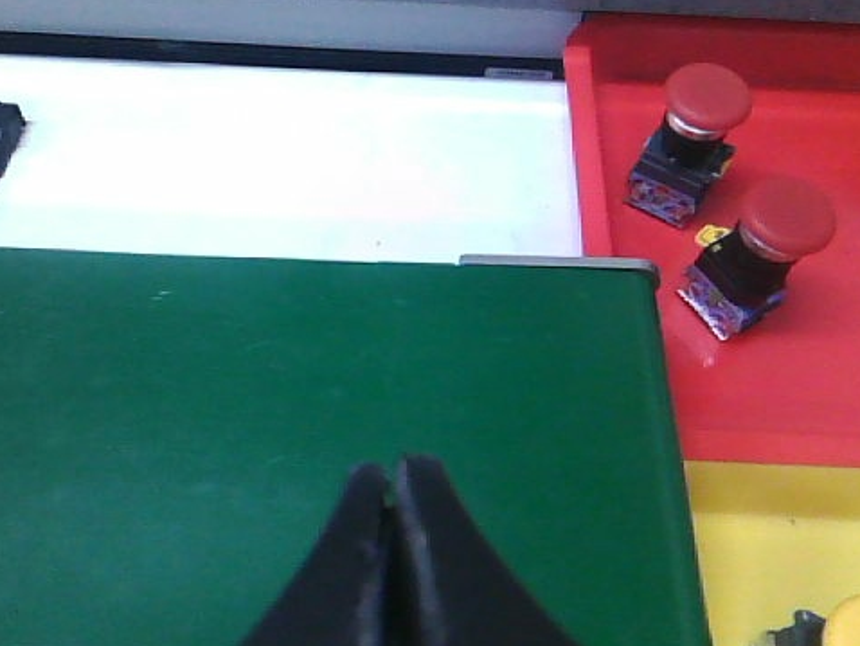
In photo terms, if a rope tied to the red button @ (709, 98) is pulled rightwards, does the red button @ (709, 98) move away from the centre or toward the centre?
away from the centre
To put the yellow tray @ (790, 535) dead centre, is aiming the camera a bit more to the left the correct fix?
no
